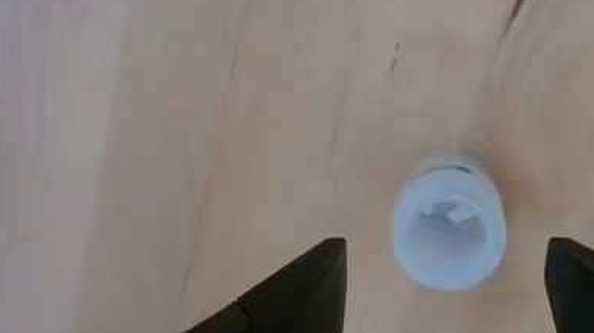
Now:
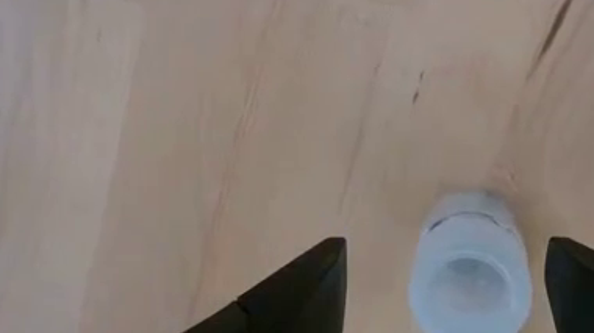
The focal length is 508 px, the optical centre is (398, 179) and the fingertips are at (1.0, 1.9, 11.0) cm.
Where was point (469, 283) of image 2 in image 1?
[448, 226]
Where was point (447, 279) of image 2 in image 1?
[428, 223]
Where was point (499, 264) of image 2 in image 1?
[475, 208]
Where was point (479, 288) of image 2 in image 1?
[457, 229]
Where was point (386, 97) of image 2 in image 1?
[365, 68]
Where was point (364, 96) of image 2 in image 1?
[345, 67]
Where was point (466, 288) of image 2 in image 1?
[446, 230]
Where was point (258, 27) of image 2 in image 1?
[240, 5]
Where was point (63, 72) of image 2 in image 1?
[48, 57]
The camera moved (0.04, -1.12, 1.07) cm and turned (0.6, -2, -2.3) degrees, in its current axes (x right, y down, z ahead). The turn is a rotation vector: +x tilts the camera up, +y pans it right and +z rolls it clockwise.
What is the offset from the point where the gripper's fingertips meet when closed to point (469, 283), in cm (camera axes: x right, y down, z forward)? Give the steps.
Match in image 1: (448, 226)
Lens distortion: small
Without the rotation = (448, 226) rotated by (-0.6, 2, 2.3) degrees = (464, 234)
Parallax in y = 234 − 283 = -49 px
Pixels from centre = 234 − 179 = 55 px
Depth = (focal length × move down − pixels from centre × move ahead) / parallax = (508 × (-1.12) − 55 × 1.07) / (-49) = (-568.96 − 58.85) / (-49) = -627.81 / (-49) = 12.8 cm
Right of the camera = (x − centre x) × depth / focal length = (469 − 398) × 12.8 / 508 = 1.8 cm
Down from the camera = (y − centre y) × depth / focal length = (283 − 179) × 12.8 / 508 = 2.6 cm
From the fingertips = (right, down, depth) − fingertips = (1.8, 2.6, 12.8) − (1.0, 1.9, 11.0) = (0.8, 0.7, 1.8) cm
Would the fingertips close on that exact spot? maybe
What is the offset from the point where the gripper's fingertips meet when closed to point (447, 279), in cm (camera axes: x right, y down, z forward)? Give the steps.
Match in image 1: (428, 223)
Lens distortion: small
Without the rotation = (428, 223) rotated by (-0.6, 2, 2.3) degrees = (444, 230)
Parallax in y = 230 − 279 = -49 px
Pixels from centre = 230 − 179 = 51 px
Depth = (focal length × move down − pixels from centre × move ahead) / parallax = (508 × (-1.12) − 51 × 1.07) / (-49) = (-568.96 − 54.57) / (-49) = -623.53 / (-49) = 12.7 cm
Right of the camera = (x − centre x) × depth / focal length = (447 − 398) × 12.7 / 508 = 1.2 cm
Down from the camera = (y − centre y) × depth / focal length = (279 − 179) × 12.7 / 508 = 2.5 cm
From the fingertips = (right, down, depth) − fingertips = (1.2, 2.5, 12.7) − (1.0, 1.9, 11.0) = (0.2, 0.6, 1.7) cm
Would the fingertips close on that exact spot? maybe
